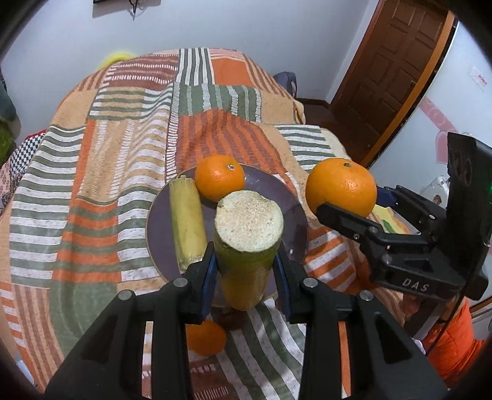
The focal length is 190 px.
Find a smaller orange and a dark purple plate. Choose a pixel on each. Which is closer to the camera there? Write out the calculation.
Smaller orange: at (219, 177), depth ≈ 21.3 cm
Dark purple plate: at (286, 199), depth ≈ 25.2 cm
Comparison: 21.3 < 25.2
Answer: smaller orange
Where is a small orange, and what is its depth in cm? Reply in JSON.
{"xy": [204, 337], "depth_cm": 12.9}
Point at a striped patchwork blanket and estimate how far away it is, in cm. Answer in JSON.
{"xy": [122, 153], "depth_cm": 26.2}
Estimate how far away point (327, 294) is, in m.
0.067
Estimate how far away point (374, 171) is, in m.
1.138
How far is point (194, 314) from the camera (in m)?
0.063
